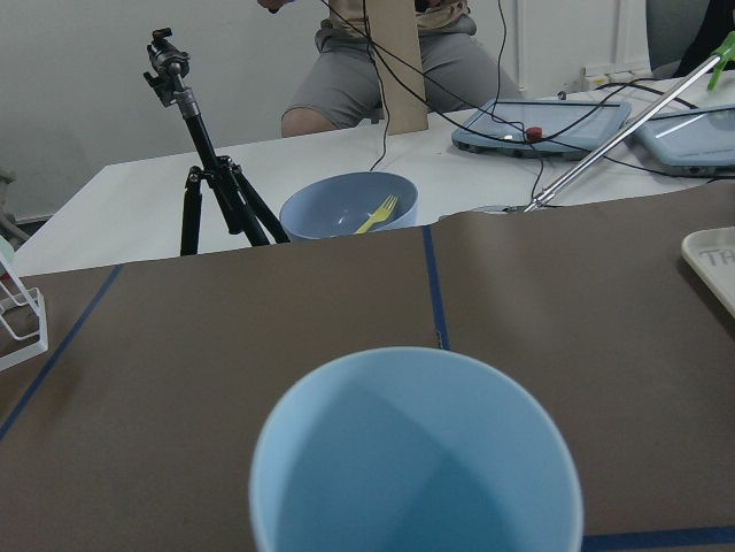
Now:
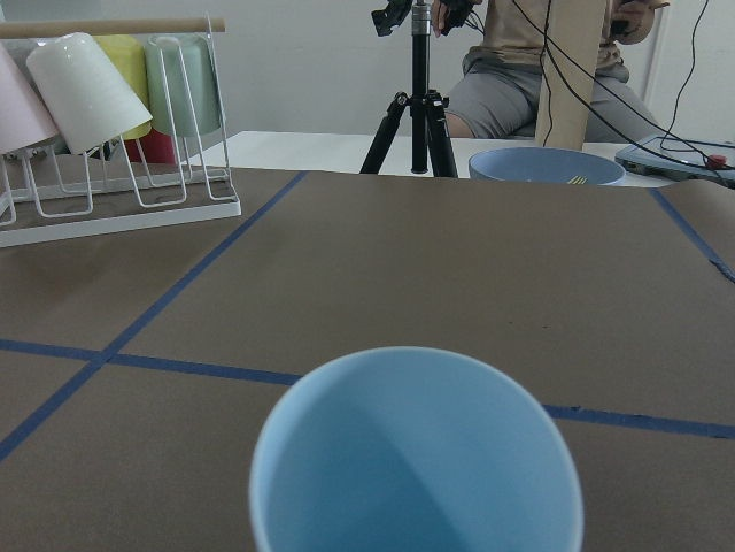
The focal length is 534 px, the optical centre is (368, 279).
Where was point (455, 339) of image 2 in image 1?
[192, 486]
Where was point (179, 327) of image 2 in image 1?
out of view
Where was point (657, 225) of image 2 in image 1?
[411, 284]
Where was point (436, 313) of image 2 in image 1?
[186, 454]
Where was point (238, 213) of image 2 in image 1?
[43, 349]
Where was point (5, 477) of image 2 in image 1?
out of view
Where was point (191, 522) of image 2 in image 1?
out of view
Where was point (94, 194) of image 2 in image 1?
out of view
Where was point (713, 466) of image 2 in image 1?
out of view
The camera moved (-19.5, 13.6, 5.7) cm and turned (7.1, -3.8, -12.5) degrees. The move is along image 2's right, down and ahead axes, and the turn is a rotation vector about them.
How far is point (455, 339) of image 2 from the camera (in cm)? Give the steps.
In image 1: (192, 486)
Lens distortion: small
Corrected for the turn = (192, 486) rotated by (-7.1, 3.8, 12.5) degrees = (173, 518)
Parallax in x = 173 - 455 = -282 px
Pixels from centre = 173 - 368 = -195 px
Depth = (focal length * move right - pixels from centre * move ahead) / parallax = (534 * (-19.5) - (-195) * 5.7) / (-282) = (-10413 - (-1111.5)) / (-282) = -9301.5 / (-282) = 33.0 cm
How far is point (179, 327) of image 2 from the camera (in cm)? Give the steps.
In image 1: out of view, so can't triangulate
Depth ≈ 34.6 cm
